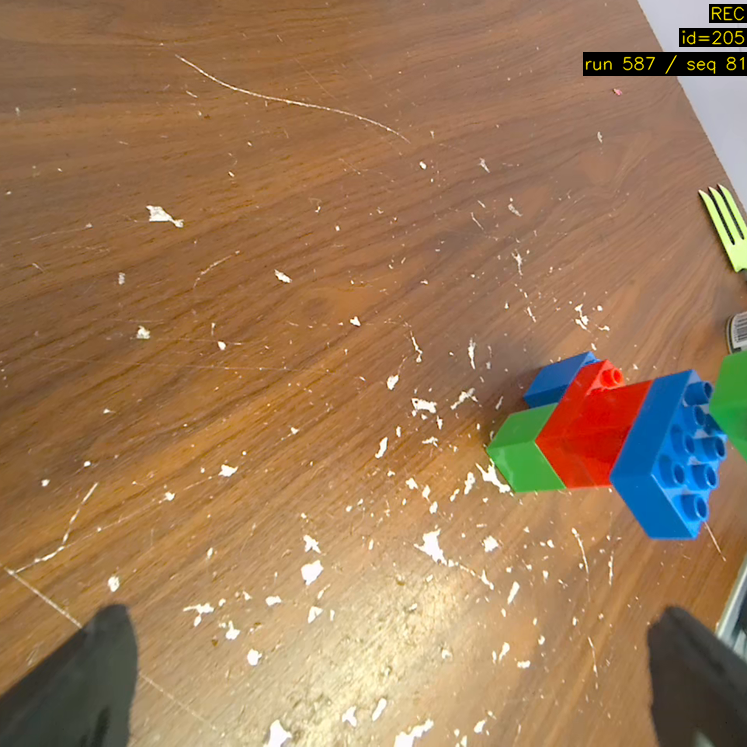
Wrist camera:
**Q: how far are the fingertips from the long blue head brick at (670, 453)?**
around 16.0 centimeters

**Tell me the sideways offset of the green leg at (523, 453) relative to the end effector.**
right 7.5 centimeters

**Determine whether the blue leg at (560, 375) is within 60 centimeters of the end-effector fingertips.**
yes

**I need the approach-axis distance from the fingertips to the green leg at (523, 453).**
around 16.1 centimeters

